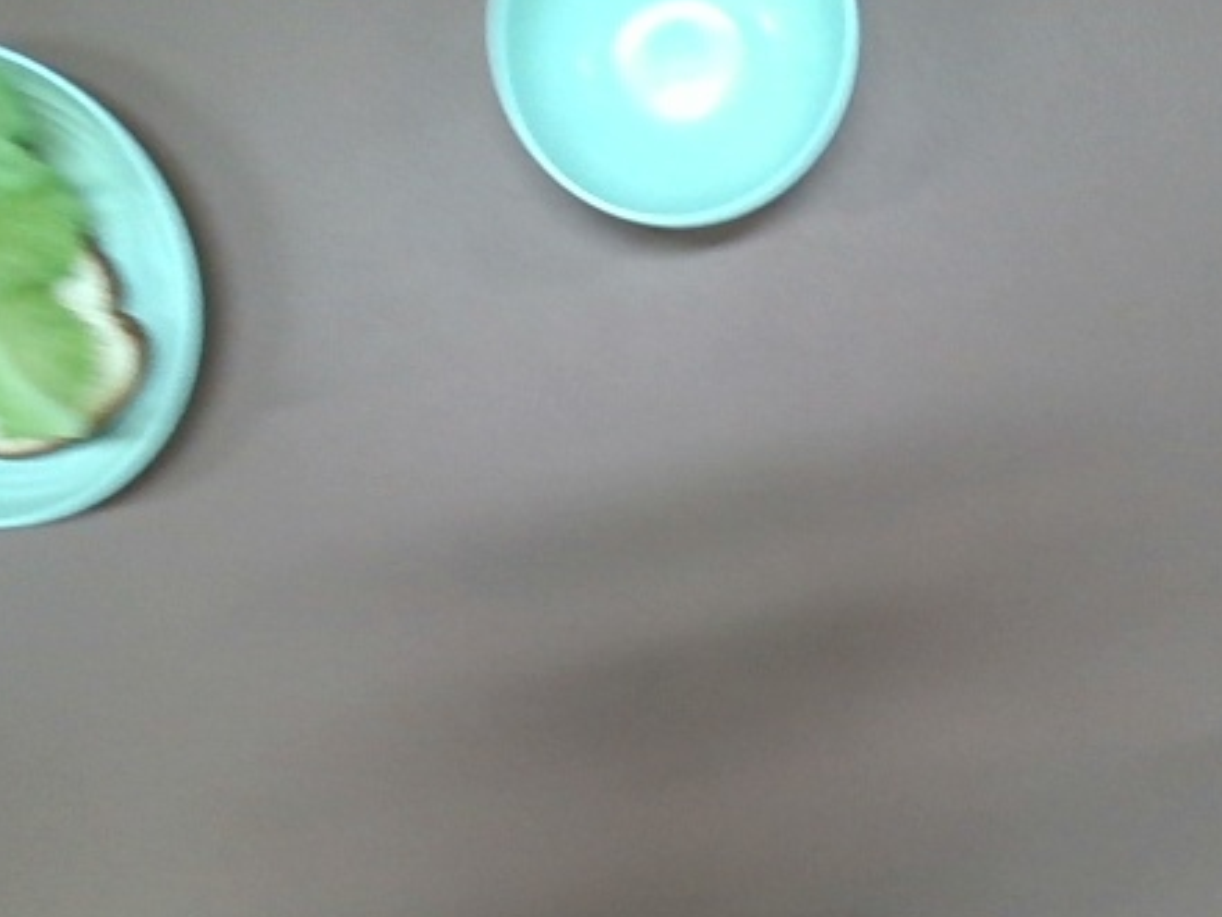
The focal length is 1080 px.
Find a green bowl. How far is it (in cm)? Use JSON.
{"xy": [671, 20], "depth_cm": 43.3}
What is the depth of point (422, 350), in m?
0.472
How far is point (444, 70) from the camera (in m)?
0.447
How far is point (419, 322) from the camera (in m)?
0.470
